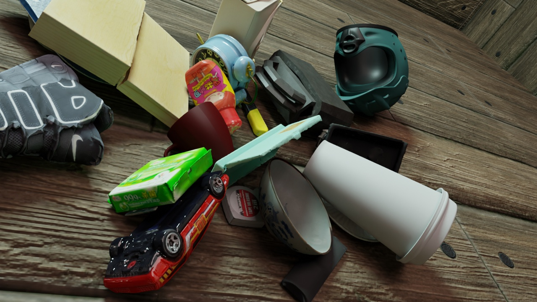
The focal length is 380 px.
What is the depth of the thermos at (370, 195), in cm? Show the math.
Edge pixels: (321, 142), (442, 242)
Physical size across the view ≈ 25.2 cm
Apparent size = √((442 - 321)² + (242 - 142)²) = 157 px
Depth = focal length × physical size / apparent size = 380 × 25.2 / 157 = 61.0 cm
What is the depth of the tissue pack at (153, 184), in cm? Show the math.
Edge pixels: (109, 192), (210, 166)
Physical size across the view ≈ 13.1 cm
Apparent size = √((210 - 109)² + (192 - 166)²) = 104 px
Depth = focal length × physical size / apparent size = 380 × 13.1 / 104 = 47.9 cm
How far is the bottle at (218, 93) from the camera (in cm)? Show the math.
Edge pixels: (195, 64), (234, 132)
Physical size across the view ≈ 13.8 cm
Apparent size = √((234 - 195)² + (132 - 64)²) = 78 px
Depth = focal length × physical size / apparent size = 380 × 13.8 / 78 = 67.2 cm
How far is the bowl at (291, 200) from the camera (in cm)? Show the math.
Edge pixels: (272, 158), (316, 255)
Physical size across the view ≈ 15.2 cm
Apparent size = √((316 - 272)² + (255 - 158)²) = 107 px
Depth = focal length × physical size / apparent size = 380 × 15.2 / 107 = 54.0 cm
